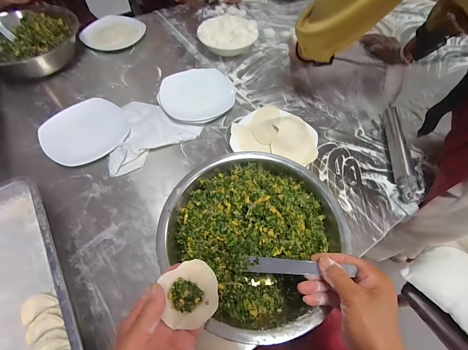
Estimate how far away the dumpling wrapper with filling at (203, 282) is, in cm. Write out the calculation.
Edge pixels: (190, 260), (190, 330)
Physical size: about 8.4 cm
Size in pixels = 330 - 260 = 70 px
Focal length: about 240 px
Depth = focal length * physical size / size in pixels = 240 * 8.4 / 70 = 28.8 cm
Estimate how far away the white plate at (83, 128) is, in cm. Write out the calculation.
Edge pixels: (44, 153), (124, 113)
Physical size: about 20.8 cm
Size in pixels = sqrt((124 - 44)^2 + (153 - 113)^2) = 89 px
Depth = focal length * physical size / size in pixels = 240 * 20.8 / 89 = 56.1 cm
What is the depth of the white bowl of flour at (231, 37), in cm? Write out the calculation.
Edge pixels: (196, 34), (258, 34)
Physical size: about 18.8 cm
Size in pixels = 258 - 196 = 62 px
Depth = focal length * physical size / size in pixels = 240 * 18.8 / 62 = 72.8 cm
